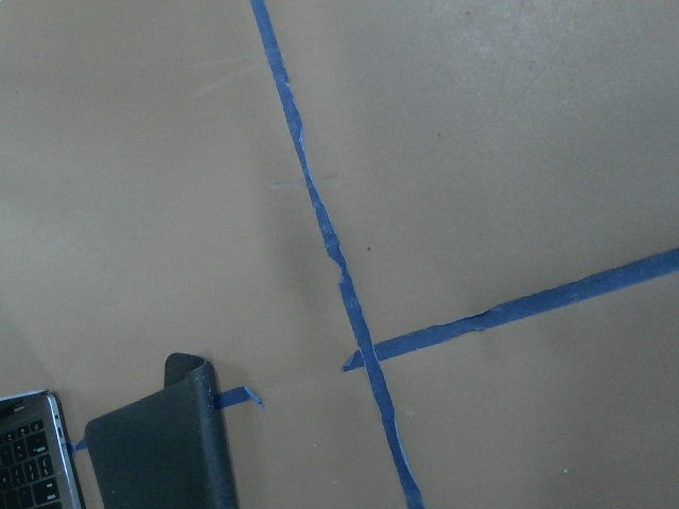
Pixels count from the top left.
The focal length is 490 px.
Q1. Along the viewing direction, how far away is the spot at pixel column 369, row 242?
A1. Approx. 28.6cm.

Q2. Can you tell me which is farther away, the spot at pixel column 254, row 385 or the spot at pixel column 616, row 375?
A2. The spot at pixel column 254, row 385.

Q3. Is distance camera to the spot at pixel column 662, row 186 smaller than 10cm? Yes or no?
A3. No.

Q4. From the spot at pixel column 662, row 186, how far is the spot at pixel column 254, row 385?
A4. Approx. 25.3cm.

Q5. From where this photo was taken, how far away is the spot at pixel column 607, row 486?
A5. Approx. 23.1cm.

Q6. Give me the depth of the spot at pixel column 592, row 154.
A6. Approx. 23.7cm.

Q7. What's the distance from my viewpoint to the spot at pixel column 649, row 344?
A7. Approx. 22.5cm.

